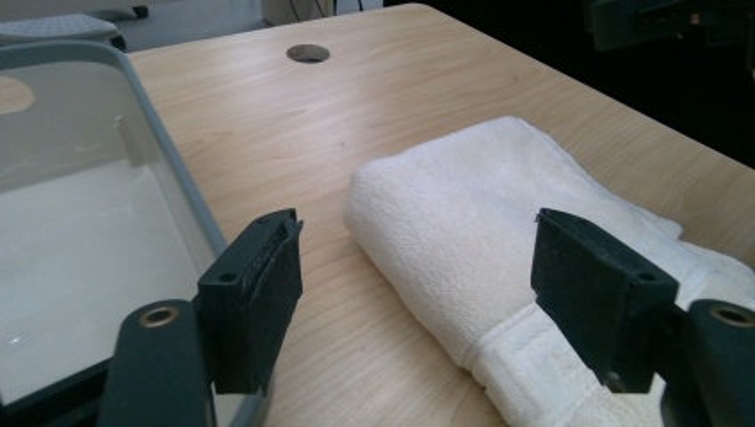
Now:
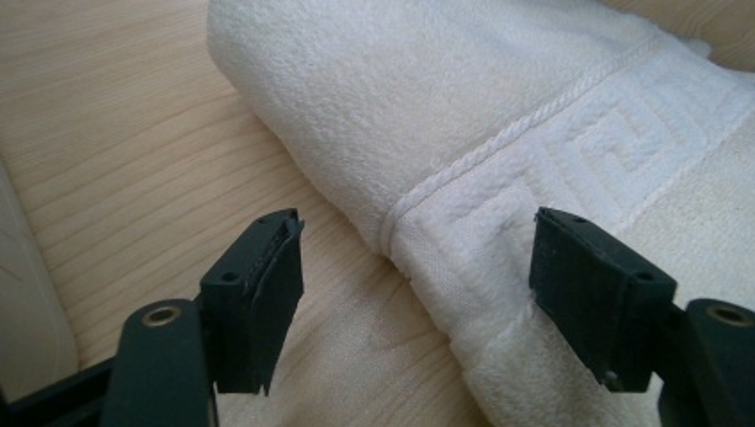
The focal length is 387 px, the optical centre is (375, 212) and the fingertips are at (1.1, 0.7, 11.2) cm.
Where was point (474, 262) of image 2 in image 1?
[530, 380]
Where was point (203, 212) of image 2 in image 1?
[334, 327]
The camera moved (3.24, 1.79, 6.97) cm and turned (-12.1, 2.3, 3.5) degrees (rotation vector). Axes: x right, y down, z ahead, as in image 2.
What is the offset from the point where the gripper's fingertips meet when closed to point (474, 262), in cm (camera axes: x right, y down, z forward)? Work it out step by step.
In image 1: (530, 380)
Lens distortion: small
Without the rotation = (530, 380) rotated by (12.1, -2.3, -3.5) degrees = (510, 280)
Shift in x = 510 − 474 = 36 px
Pixels from centre = 510 − 375 = 135 px
Depth = (focal length × move right − pixels from centre × move ahead) / shift = (387 × 3.24 − 135 × 6.97) / 36 = (1253.88 − 940.95) / 36 = 312.93 / 36 = 8.7 cm
Right of the camera = (x − centre x) × depth / focal length = (474 − 375) × 8.7 / 387 = 2.2 cm
Down from the camera = (y − centre y) × depth / focal length = (262 − 212) × 8.7 / 387 = 1.1 cm
Offset = (right, down, depth) − fingertips = (2.2, 1.1, 8.7) − (1.1, 0.7, 11.2) = (1.1, 0.4, -2.5) cm
Is that point where the fingertips would close? maybe
